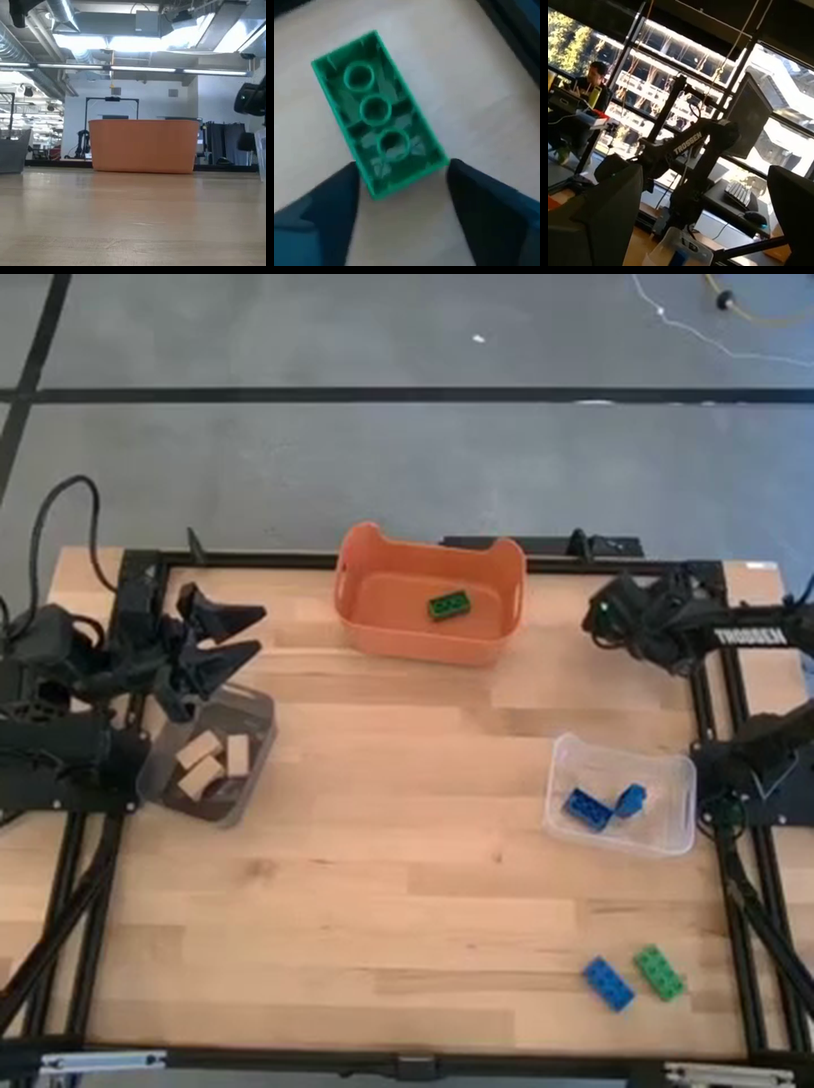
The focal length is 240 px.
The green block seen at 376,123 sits 0.029m from the gripper's fingertips.
